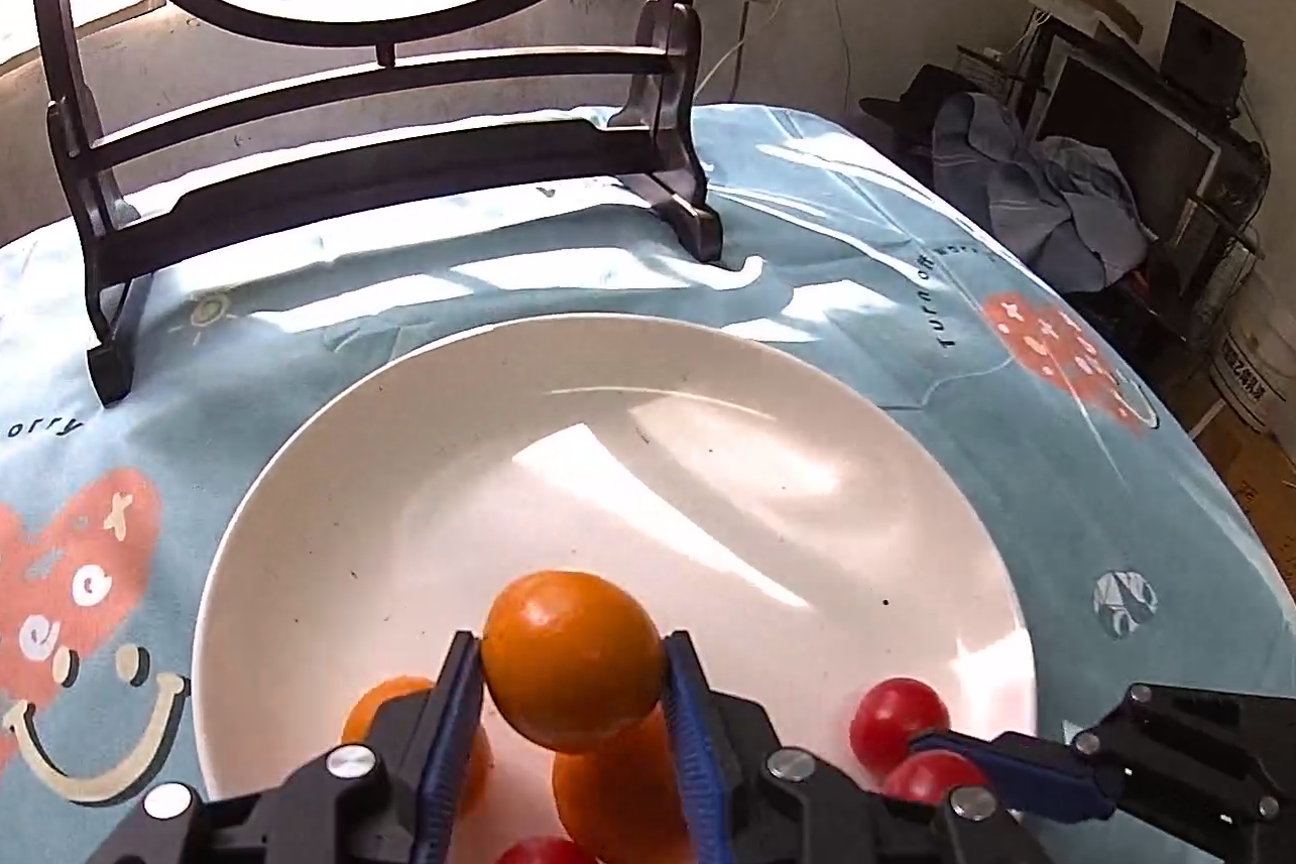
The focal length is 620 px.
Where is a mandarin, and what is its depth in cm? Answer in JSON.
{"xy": [570, 651], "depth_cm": 10.4}
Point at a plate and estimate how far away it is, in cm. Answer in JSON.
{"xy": [760, 506], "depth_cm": 22.3}
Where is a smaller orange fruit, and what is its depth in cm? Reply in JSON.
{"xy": [615, 792], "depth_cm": 12.4}
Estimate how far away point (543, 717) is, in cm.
10.5
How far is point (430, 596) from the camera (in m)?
0.192
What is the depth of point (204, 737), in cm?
12.8
